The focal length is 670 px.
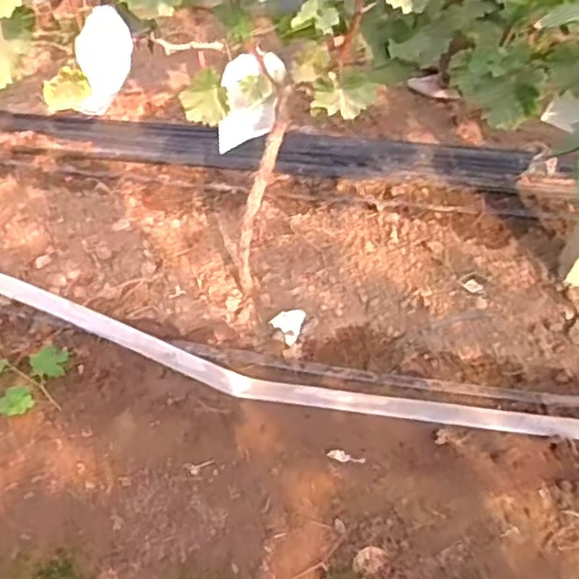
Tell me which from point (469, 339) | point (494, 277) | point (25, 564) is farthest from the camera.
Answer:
point (494, 277)

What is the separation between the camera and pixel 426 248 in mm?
2259

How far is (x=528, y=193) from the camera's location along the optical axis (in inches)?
102.06

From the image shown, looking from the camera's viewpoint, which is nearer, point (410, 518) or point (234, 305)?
point (410, 518)

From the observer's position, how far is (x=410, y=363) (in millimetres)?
1952

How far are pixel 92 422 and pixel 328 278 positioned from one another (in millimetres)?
867

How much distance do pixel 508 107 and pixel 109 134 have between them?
72.54 inches

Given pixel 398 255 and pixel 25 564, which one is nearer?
pixel 25 564

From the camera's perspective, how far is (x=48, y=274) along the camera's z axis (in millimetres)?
2144

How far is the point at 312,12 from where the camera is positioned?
1.45 meters

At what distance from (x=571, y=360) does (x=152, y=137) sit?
5.914ft

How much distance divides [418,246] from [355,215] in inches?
10.99

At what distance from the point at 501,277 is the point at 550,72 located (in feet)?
2.70

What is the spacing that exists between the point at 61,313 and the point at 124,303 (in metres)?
0.19

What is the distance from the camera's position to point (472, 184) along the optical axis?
2571 mm

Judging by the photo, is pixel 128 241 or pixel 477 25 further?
pixel 128 241

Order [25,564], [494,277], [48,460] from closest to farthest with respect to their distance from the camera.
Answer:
[25,564] → [48,460] → [494,277]

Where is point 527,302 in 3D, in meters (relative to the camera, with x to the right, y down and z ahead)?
(0.748, 0.043, 2.143)

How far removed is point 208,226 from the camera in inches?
93.72

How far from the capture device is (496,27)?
62.09 inches

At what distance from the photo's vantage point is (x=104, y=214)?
2372 millimetres

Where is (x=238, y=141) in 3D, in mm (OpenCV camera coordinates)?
(-148, -428, 1928)

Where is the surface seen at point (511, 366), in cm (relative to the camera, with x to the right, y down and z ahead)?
(64.0, 22.2, 195.6)
